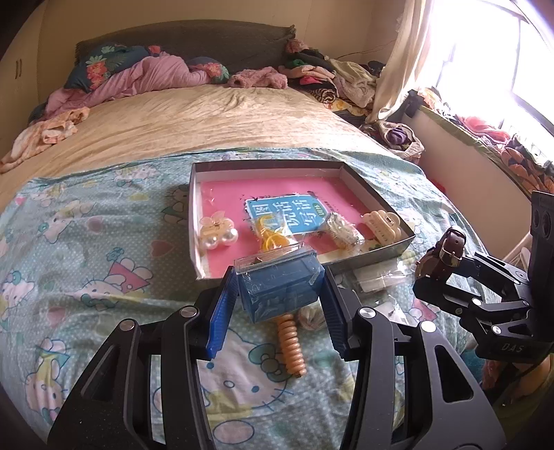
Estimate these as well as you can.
Estimate the camera's range to the surface at (x=449, y=149). [m] Roughly is fine.
1.24 m

What's the distance from my viewpoint to the surface at (x=356, y=322) in m? Roughly is fine.
0.07 m

Please tell me whether the surface at (x=438, y=101) or the surface at (x=369, y=162) is farther from the camera.
the surface at (x=438, y=101)

